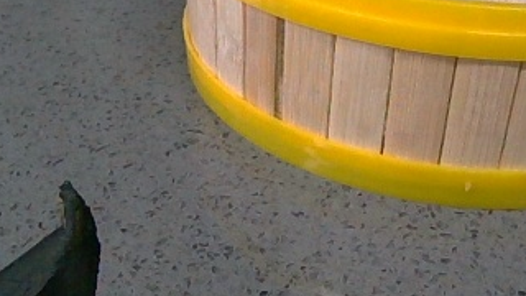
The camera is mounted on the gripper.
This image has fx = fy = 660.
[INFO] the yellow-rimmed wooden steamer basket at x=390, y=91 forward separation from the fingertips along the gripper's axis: 8.7 cm.
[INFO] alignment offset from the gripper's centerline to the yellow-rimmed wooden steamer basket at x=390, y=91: 1.5 cm right / 2.2 cm down.
